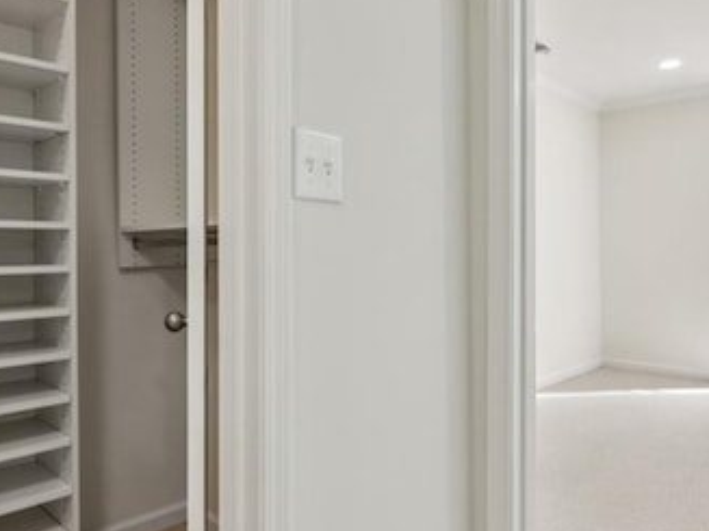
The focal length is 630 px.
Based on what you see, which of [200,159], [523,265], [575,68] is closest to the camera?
[200,159]

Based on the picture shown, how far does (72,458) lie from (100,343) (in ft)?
1.72

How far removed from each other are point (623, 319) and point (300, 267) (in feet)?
17.8

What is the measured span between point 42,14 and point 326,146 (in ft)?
4.34

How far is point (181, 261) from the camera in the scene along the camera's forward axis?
2.46 meters

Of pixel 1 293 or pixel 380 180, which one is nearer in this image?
pixel 380 180

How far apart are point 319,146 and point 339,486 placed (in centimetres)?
64

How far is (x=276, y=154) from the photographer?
1069mm

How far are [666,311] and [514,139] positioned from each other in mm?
4867

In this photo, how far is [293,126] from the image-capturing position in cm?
110

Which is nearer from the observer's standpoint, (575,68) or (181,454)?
(181,454)

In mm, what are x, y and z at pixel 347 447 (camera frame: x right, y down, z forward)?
(-17, 345, 1216)

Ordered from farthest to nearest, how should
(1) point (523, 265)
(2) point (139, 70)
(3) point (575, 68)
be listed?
(3) point (575, 68)
(2) point (139, 70)
(1) point (523, 265)

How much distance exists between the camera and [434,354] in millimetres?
1408

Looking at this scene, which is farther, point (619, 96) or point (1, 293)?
point (619, 96)

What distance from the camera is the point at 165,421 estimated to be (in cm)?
244

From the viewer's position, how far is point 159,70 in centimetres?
233

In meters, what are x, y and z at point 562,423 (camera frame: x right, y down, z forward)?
(1.28, 0.98, 4.10)

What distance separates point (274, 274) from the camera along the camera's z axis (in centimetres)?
107

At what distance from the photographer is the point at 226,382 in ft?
3.68

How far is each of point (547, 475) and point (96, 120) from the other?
2.61 m

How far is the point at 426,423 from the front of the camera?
1.39 m

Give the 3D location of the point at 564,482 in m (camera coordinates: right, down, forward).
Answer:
(0.97, 1.01, 3.09)
